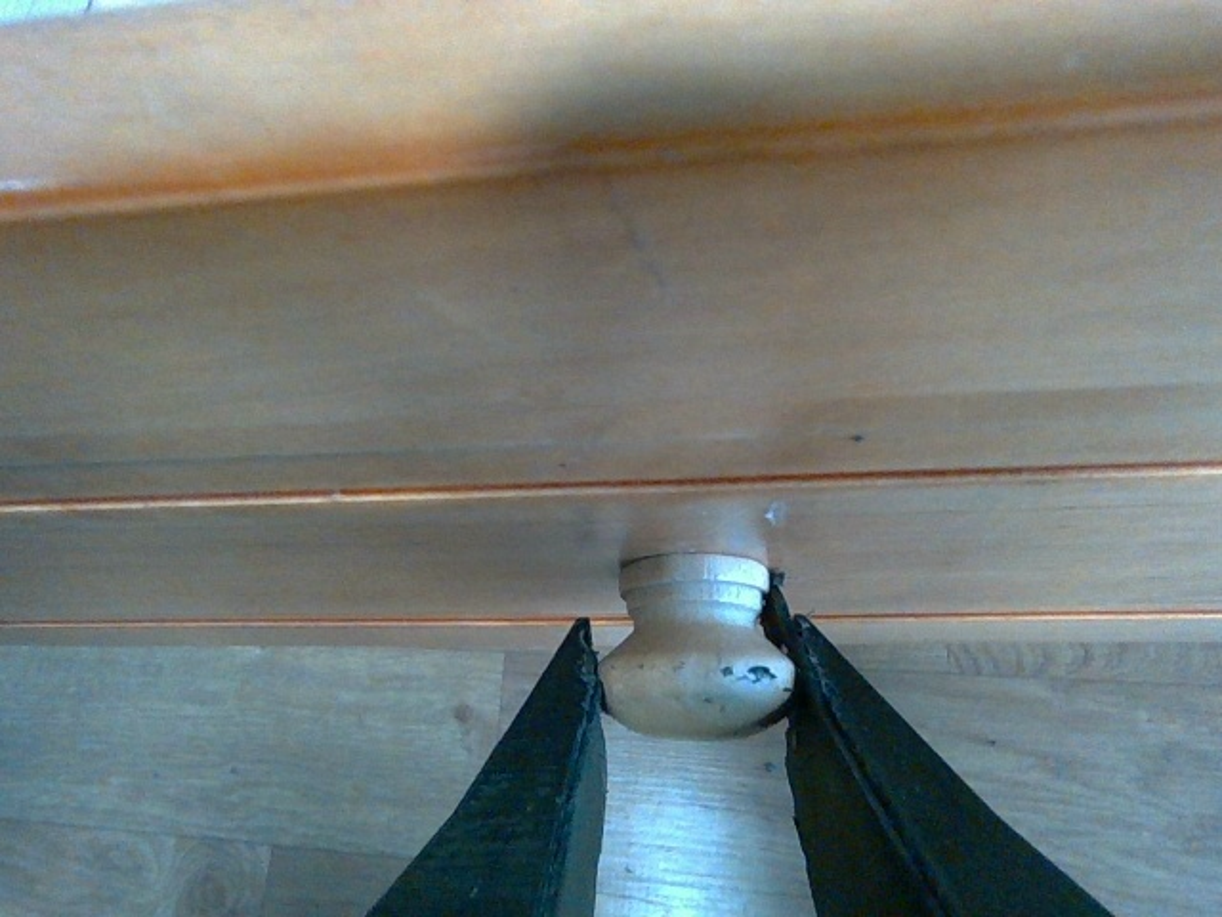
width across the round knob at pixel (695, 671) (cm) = 1.8
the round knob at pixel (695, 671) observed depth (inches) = 3.3
